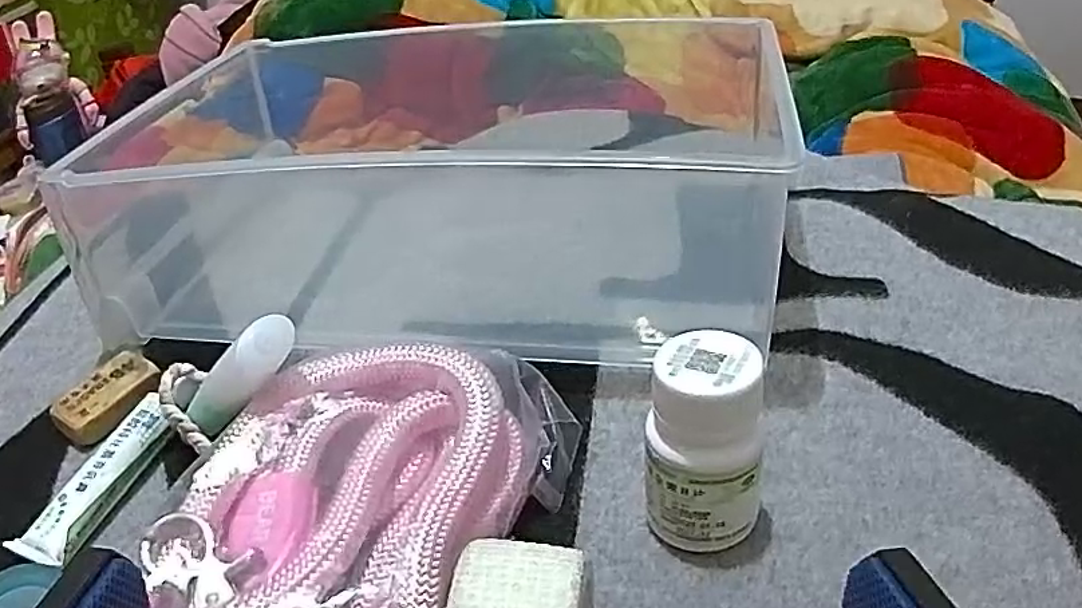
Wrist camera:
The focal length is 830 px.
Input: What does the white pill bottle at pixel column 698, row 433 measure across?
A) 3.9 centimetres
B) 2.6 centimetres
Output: B)
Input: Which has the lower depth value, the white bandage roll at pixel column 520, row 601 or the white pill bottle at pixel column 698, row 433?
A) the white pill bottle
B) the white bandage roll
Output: B)
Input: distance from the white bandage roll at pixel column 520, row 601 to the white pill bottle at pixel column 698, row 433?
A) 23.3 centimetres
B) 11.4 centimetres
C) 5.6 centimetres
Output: C)
